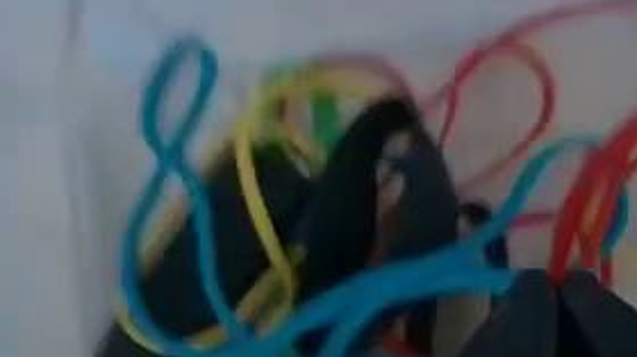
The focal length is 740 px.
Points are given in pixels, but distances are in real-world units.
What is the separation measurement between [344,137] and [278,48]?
37mm

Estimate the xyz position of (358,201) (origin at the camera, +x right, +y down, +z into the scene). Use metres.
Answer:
(0.009, 0.005, 0.154)

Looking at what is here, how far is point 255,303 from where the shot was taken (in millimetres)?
152

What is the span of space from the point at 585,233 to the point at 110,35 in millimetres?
123

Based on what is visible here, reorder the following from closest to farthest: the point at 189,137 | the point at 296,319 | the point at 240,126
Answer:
the point at 296,319 < the point at 240,126 < the point at 189,137

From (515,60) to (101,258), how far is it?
11.0 cm

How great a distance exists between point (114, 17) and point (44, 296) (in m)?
0.068

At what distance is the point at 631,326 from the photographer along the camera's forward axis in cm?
7.9

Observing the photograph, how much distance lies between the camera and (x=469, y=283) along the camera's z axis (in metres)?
0.140

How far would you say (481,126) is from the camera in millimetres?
178

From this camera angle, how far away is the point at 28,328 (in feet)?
0.608

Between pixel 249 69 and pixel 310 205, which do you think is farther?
pixel 249 69

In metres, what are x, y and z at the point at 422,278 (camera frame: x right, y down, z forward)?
(0.020, 0.019, 0.139)

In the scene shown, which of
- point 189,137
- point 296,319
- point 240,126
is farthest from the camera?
point 189,137

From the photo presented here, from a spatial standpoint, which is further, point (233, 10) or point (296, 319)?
point (233, 10)

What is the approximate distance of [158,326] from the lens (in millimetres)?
158

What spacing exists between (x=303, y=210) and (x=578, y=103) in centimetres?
7.4

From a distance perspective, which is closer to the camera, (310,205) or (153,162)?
(310,205)

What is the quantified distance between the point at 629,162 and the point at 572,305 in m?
0.099

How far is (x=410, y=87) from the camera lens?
0.591ft

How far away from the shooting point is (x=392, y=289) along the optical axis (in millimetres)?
138

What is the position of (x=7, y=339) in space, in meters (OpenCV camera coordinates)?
(-0.070, 0.037, 0.185)

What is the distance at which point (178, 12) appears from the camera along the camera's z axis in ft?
0.620
